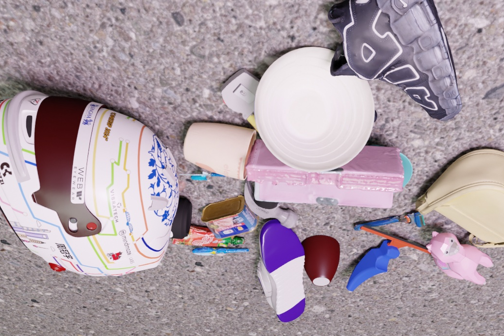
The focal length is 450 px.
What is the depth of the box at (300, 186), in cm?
70.2
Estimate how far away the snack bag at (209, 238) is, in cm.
95.6
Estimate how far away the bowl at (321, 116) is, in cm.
65.2
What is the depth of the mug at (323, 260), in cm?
97.0
